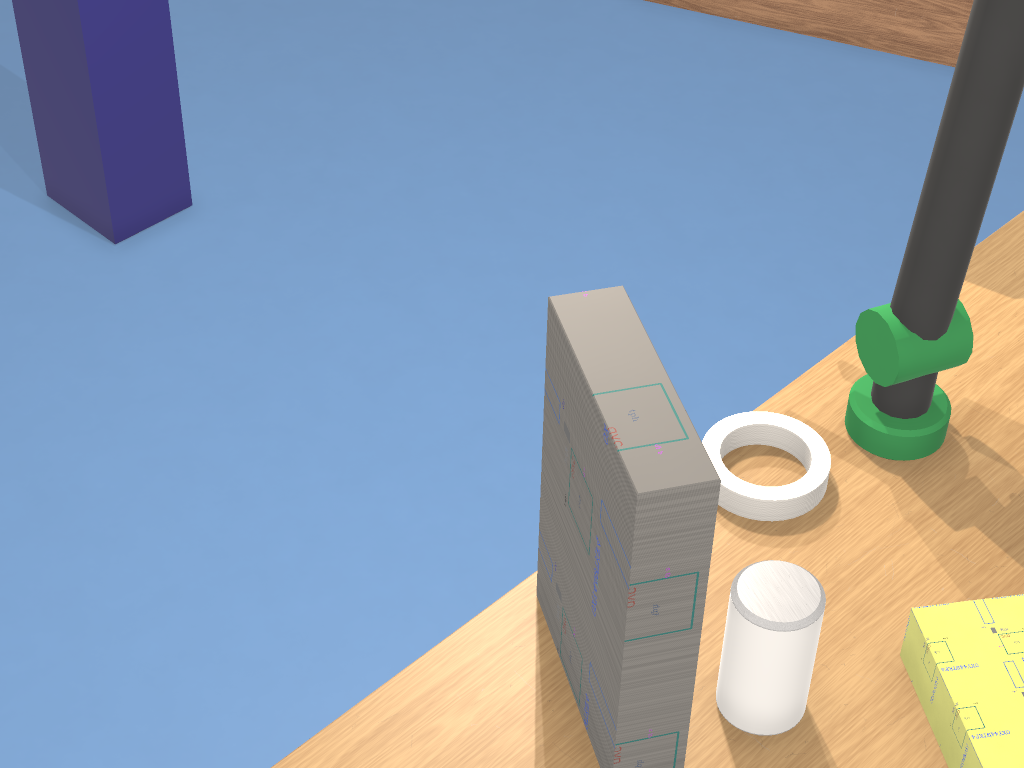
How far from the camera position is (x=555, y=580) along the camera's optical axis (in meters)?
1.352

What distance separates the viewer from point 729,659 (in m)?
1.300

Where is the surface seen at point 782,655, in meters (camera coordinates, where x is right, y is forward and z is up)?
(0.187, 1.267, -0.188)

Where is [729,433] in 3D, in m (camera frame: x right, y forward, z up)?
(0.183, 1.539, -0.042)

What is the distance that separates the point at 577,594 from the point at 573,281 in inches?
75.78

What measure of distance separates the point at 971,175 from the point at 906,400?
9.36 inches

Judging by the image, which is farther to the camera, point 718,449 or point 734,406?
point 734,406

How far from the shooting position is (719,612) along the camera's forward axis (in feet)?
4.657

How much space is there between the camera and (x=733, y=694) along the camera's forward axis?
131.3 centimetres

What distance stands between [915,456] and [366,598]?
123.1 centimetres

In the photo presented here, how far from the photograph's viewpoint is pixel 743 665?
1.287m

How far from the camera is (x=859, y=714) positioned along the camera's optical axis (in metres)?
1.347

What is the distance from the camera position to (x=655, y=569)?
1141 millimetres

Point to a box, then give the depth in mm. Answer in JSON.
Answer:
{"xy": [622, 530], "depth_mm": 1139}

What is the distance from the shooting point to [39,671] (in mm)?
2509

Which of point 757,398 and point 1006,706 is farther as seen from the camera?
point 757,398

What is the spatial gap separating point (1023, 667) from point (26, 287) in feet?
7.285

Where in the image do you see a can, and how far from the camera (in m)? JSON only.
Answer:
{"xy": [769, 646], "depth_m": 1.262}

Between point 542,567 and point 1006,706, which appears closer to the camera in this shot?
point 1006,706
